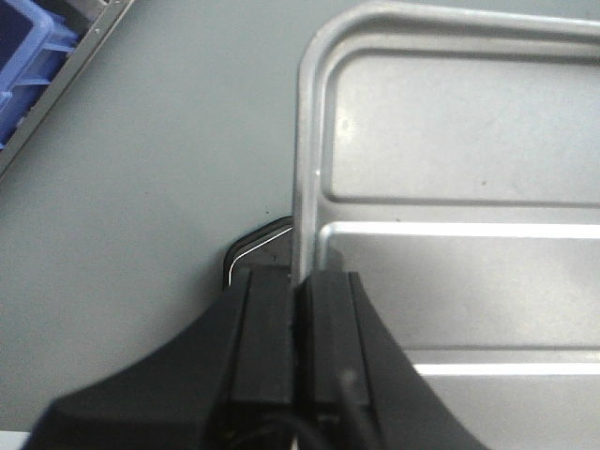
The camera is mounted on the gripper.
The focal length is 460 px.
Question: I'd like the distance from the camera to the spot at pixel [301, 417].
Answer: 8.0 cm

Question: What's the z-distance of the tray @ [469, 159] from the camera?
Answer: 13.4 cm

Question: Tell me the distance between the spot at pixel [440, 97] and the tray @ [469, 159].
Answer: 2.0 cm

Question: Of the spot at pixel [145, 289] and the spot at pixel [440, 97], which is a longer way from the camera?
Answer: The spot at pixel [145, 289]

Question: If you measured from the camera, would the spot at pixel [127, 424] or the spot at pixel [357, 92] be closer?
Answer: The spot at pixel [127, 424]

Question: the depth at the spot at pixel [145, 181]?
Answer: 91.0 cm

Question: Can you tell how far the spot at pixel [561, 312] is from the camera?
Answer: 14.7 cm

